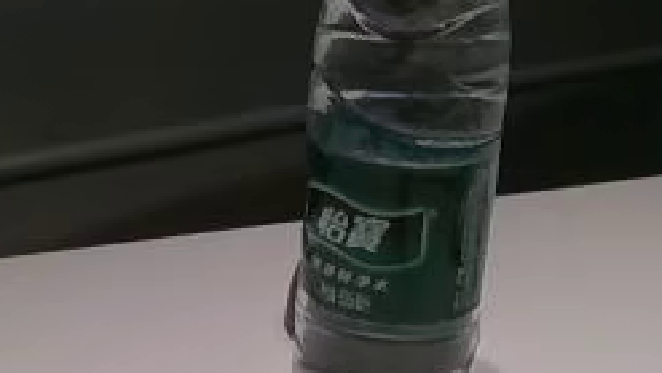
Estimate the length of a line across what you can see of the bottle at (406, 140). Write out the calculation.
True size ≈ 5.9 cm
Endpoints: (308, 131), (497, 150)
Apparent size = √((497 − 308)² + (150 − 131)²) = 190 px
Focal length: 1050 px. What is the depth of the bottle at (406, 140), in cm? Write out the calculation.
Distance = focal length × true size ÷ apparent size = 1050 × 5.9 ÷ 190 = 32.6 cm
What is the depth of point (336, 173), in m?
0.327
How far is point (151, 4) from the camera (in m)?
1.003
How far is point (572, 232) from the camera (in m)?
0.589
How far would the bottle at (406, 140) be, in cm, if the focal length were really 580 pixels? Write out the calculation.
Distance = focal length × true size ÷ apparent size = 580 × 5.9 ÷ 190 = 18.0 cm
